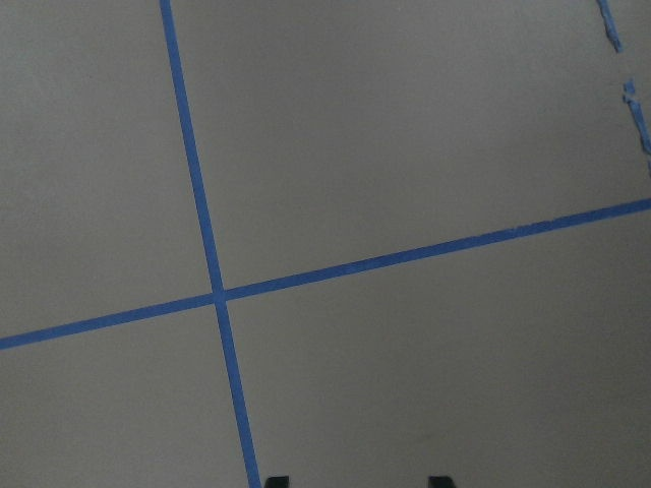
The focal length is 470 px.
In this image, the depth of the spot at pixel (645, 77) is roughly 0.43 meters.
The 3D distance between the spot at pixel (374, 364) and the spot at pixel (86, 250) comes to 0.28 meters.
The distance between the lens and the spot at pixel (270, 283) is 0.42 meters.
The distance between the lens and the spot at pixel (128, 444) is 0.41 meters.
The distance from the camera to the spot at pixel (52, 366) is 0.42 meters.
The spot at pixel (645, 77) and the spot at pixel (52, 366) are 0.59 meters apart.
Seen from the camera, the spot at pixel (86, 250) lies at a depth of 0.43 meters.
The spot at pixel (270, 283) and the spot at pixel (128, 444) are 0.18 meters apart.
